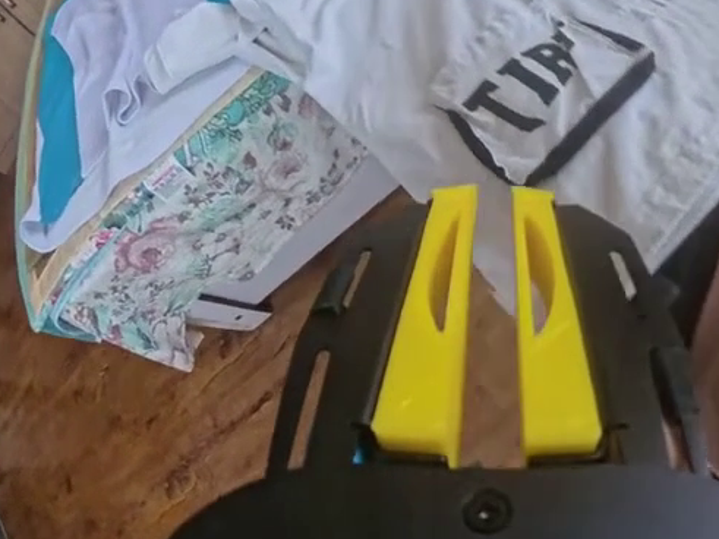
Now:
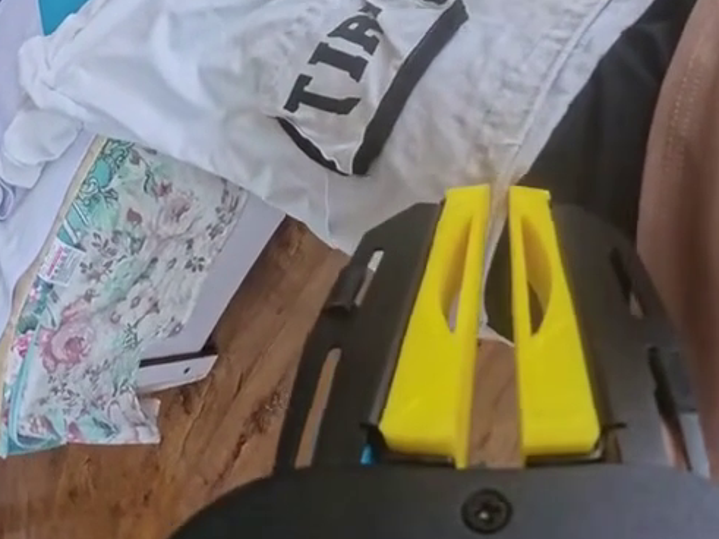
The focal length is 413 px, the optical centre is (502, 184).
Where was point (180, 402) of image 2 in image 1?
[220, 344]
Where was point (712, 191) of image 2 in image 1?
out of view
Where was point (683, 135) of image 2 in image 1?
out of view
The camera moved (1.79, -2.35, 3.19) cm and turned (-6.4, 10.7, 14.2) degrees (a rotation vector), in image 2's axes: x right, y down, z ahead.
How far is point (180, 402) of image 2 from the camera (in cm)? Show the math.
Same point in image 1: (220, 344)
Lens distortion: too large to triangulate
Estimated depth ≈ 66.1 cm
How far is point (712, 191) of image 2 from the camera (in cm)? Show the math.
Same point in image 1: out of view, so can't triangulate
Estimated depth ≈ 14.8 cm
